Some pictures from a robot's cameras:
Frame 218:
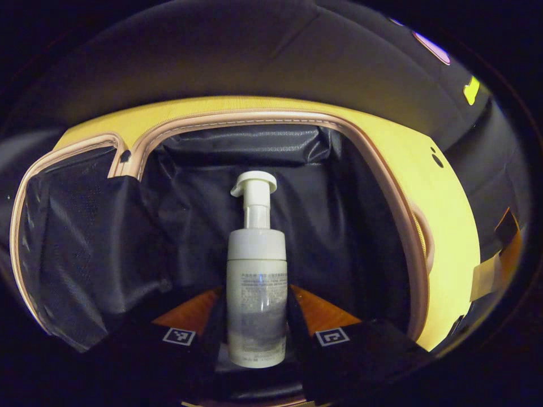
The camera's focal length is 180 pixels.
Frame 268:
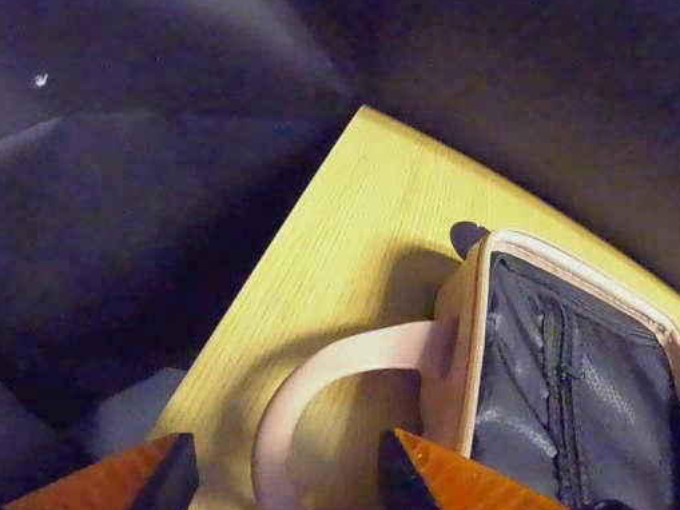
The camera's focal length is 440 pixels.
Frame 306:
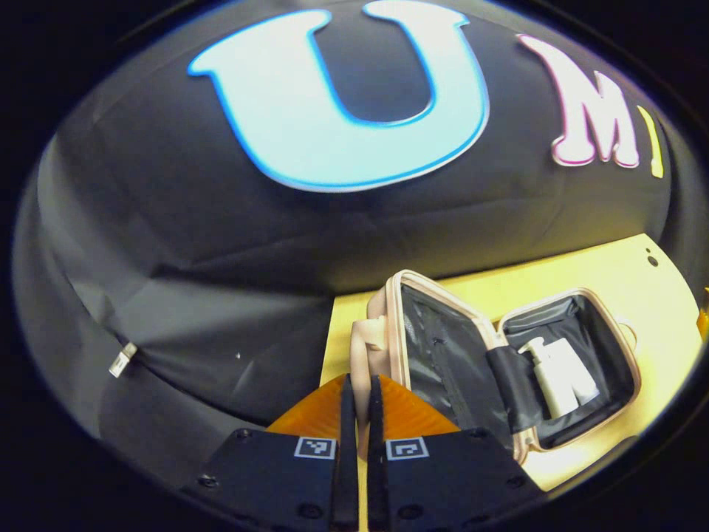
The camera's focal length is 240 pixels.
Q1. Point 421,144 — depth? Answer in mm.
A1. Somewhere near 231 millimeters.

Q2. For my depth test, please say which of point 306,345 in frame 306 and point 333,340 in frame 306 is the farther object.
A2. Point 306,345 in frame 306 is the more distant one.

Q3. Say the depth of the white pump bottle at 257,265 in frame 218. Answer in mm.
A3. Estimated at 112 millimeters.

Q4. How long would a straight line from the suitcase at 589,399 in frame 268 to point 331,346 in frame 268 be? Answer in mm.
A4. Roughly 156 millimeters in a straight line.

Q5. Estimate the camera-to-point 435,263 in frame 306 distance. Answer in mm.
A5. It's 454 millimeters away.

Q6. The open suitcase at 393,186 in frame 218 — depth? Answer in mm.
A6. Somewhere near 134 millimeters.

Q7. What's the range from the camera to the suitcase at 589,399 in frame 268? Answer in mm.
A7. 203 millimeters from the camera.

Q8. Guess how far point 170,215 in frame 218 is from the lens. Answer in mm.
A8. Around 160 millimeters.

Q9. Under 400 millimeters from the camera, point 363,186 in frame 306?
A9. Yes

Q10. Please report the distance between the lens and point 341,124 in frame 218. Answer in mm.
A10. That's 174 millimeters.

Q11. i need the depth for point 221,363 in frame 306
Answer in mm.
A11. Point 221,363 in frame 306 sits about 440 millimeters away.

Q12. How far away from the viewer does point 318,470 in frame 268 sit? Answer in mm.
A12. 171 millimeters or so.

